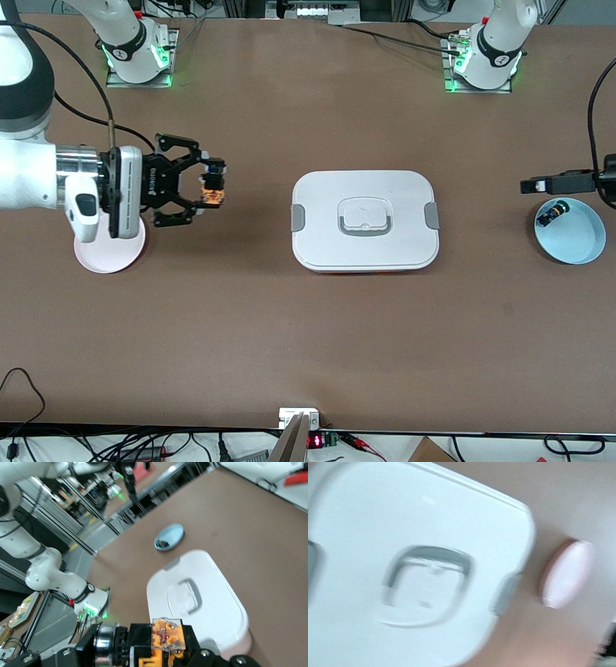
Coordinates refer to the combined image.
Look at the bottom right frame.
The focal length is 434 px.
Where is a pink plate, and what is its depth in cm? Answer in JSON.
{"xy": [567, 570], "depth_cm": 105.2}
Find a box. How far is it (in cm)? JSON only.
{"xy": [383, 577], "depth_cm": 39.3}
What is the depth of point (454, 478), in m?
0.39
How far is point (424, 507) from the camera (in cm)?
38.5
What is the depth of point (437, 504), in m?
0.39
